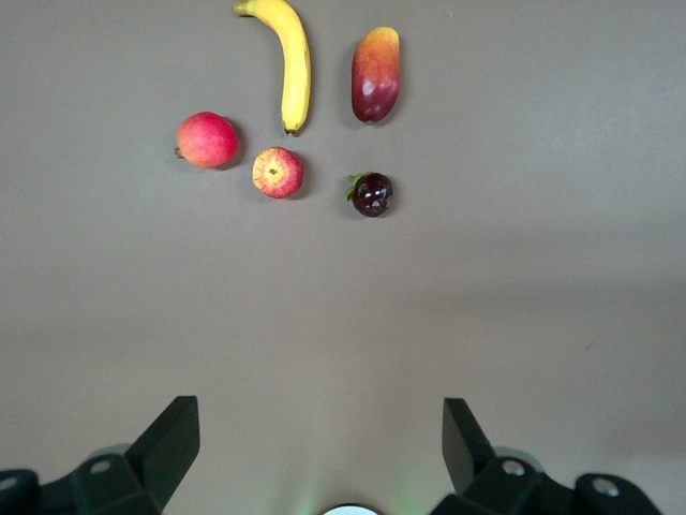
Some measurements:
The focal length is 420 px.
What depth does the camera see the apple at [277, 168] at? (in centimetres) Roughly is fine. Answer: 56
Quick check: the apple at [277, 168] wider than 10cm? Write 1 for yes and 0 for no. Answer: 0
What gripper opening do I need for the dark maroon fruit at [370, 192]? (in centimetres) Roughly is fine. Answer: 6
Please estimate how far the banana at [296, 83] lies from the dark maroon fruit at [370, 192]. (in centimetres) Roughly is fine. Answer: 18
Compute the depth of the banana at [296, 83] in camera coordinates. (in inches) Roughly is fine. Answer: 22
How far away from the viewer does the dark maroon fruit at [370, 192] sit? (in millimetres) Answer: 563
